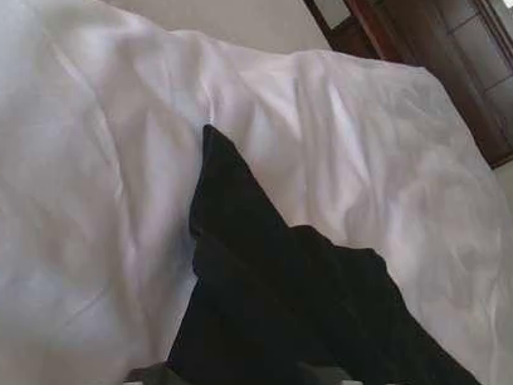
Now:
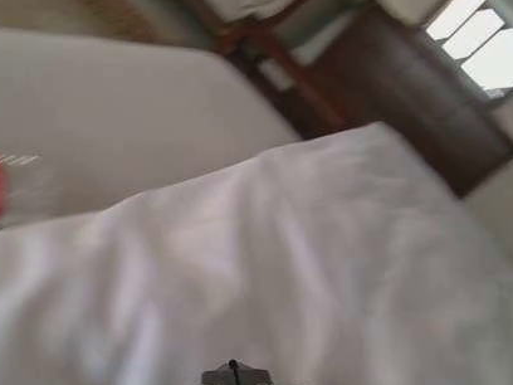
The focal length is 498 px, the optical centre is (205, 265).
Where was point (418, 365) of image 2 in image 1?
[428, 256]
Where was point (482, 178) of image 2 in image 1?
[509, 155]
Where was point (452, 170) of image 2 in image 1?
[481, 141]
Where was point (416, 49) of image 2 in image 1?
[477, 8]
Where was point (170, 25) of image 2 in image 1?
out of view
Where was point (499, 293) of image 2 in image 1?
[506, 244]
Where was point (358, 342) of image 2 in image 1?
[383, 217]
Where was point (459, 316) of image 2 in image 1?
[469, 242]
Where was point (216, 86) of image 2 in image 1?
out of view
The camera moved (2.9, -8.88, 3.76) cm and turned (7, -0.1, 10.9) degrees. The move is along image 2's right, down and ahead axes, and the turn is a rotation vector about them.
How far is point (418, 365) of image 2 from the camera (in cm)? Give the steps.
Same point in image 1: (428, 256)
Lens distortion: small
With the camera's turn undone = (428, 256) rotated by (-7, 0.1, -10.9) degrees = (429, 274)
Disparity in y = 274 - 365 = -91 px
Pixels from centre = 274 - 265 = 9 px
Depth = (focal length * move down - pixels from centre * move ahead) / disparity = (498 * (-8.88) - 9 * 3.76) / (-91) = (-4422.24 - 33.84) / (-91) = -4456.08 / (-91) = 49.0 cm
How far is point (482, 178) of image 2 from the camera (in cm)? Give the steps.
Same point in image 1: (509, 155)
Lens distortion: small
With the camera's turn undone = (509, 155) rotated by (-7, 0.1, -10.9) degrees = (482, 163)
Disparity in y = 163 - 178 = -15 px
Pixels from centre = 163 - 265 = -102 px
Depth = (focal length * move down - pixels from centre * move ahead) / disparity = (498 * (-8.88) - (-102) * 3.76) / (-15) = (-4422.24 - (-383.52)) / (-15) = -4038.72 / (-15) = 269.2 cm
